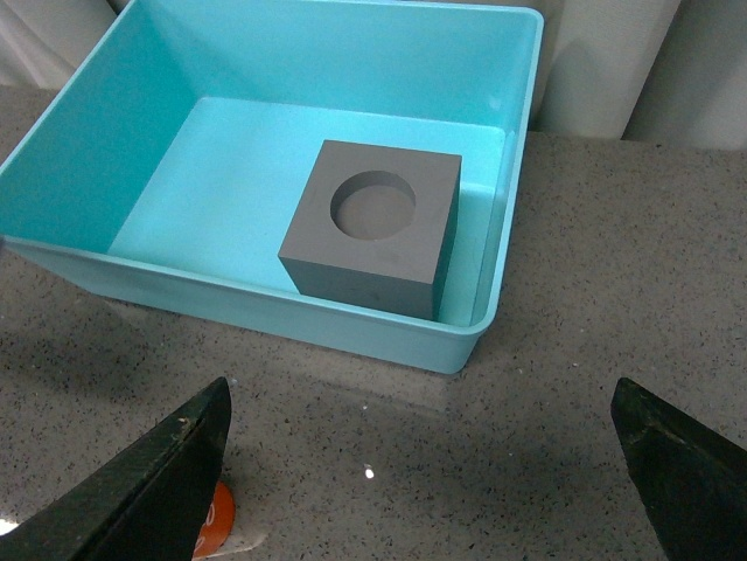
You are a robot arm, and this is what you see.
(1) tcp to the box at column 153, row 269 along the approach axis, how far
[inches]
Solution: around 5.6 inches
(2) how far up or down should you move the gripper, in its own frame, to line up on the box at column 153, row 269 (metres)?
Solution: down by 0.046 metres
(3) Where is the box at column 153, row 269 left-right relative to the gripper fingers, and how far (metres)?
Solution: left by 0.127 metres
